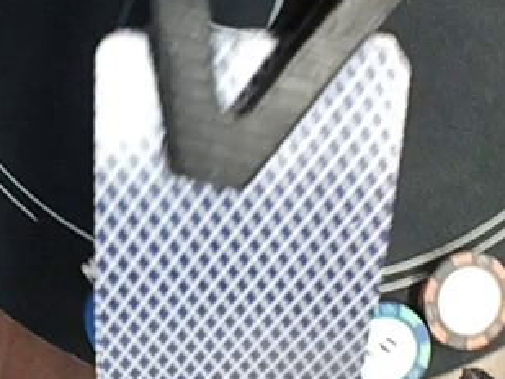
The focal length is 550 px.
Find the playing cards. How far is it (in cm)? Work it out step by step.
Location: (249, 222)
Edge pixels: (93, 218), (389, 228)
Size in pixels = √((389 − 93)² + (228 − 218)²) = 296 px
Real size ≈ 6.3 cm
Distance from the camera = focal length × real size / size in pixels = 550 × 6.3 / 296 = 11.7 cm
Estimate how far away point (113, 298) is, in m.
0.111
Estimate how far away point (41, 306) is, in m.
0.229
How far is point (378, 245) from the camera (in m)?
0.115
